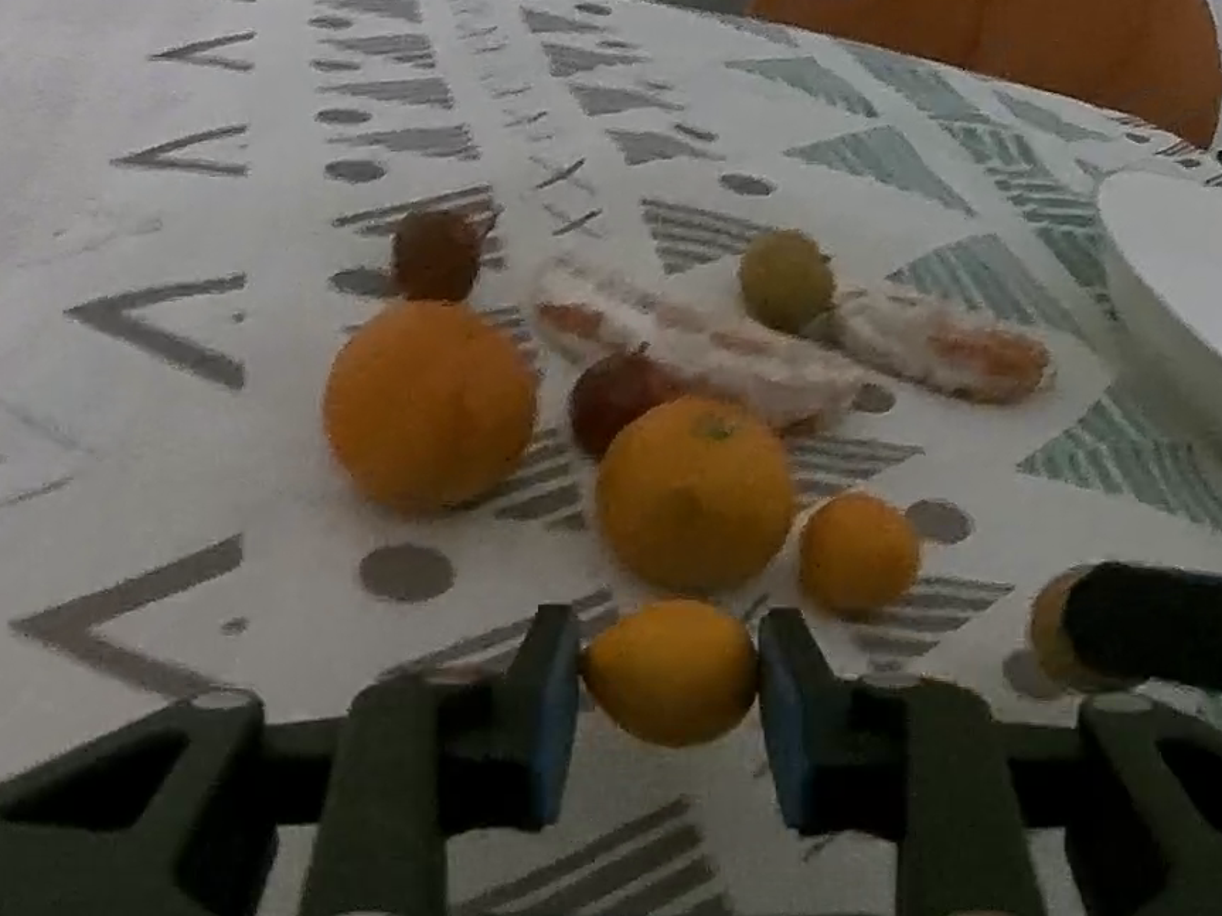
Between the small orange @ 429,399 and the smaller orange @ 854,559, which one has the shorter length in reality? the smaller orange
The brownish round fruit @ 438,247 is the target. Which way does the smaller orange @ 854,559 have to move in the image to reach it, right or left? left
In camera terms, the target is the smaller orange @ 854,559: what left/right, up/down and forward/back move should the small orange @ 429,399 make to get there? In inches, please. right by 3.1 in, then down by 1.2 in, then forward by 0.7 in
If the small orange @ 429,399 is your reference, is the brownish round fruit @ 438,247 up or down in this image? up
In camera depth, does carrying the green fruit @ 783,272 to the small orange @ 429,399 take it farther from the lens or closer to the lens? closer
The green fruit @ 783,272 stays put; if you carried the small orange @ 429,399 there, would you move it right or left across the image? right
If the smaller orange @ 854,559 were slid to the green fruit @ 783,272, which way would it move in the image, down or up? up
